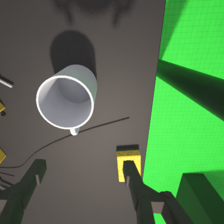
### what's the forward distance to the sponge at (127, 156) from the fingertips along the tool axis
The along-axis distance from the fingertips to the sponge at (127, 156) works out to 202 millimeters.

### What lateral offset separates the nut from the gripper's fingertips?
The off-center distance of the nut from the gripper centerline is 225 millimeters left.

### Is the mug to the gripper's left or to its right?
With the gripper as reference, the mug sits to the left.

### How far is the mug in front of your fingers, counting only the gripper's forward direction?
To be level with the mug, the gripper must still advance 225 millimeters.

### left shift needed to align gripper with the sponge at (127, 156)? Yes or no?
No.

